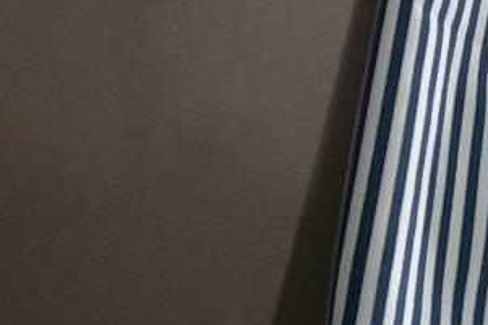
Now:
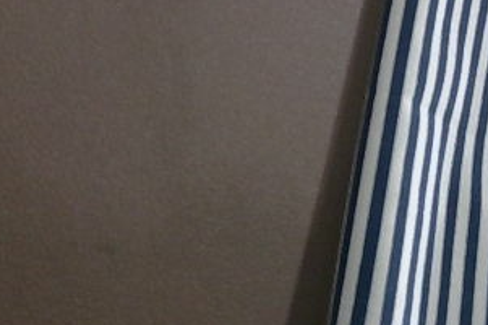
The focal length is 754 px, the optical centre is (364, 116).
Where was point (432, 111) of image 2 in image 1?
[441, 18]
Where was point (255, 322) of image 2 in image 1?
[277, 209]
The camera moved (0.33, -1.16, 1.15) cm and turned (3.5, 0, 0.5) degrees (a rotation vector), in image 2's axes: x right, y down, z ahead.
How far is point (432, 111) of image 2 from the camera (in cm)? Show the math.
Match in image 1: (441, 18)
Lens distortion: small
With the camera's turn undone = (441, 18) rotated by (-3.5, 0, -0.5) degrees = (440, 64)
Parallax in y = 64 - 111 = -47 px
Pixels from centre = 64 - 116 = -52 px
Depth = (focal length * move down - pixels from centre * move ahead) / parallax = (754 * (-1.16) - (-52) * 1.15) / (-47) = (-874.64 - (-59.8)) / (-47) = -814.84 / (-47) = 17.3 cm
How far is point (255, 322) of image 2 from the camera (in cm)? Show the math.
Match in image 1: (277, 209)
Lens distortion: small
With the camera's turn undone = (277, 209) rotated by (-3.5, 0, -0.5) degrees = (277, 257)
Parallax in y = 257 - 322 = -65 px
Pixels from centre = 257 - 116 = 141 px
Depth = (focal length * move down - pixels from centre * move ahead) / parallax = (754 * (-1.16) - 141 * 1.15) / (-65) = (-874.64 - 162.15) / (-65) = -1036.79 / (-65) = 16.0 cm
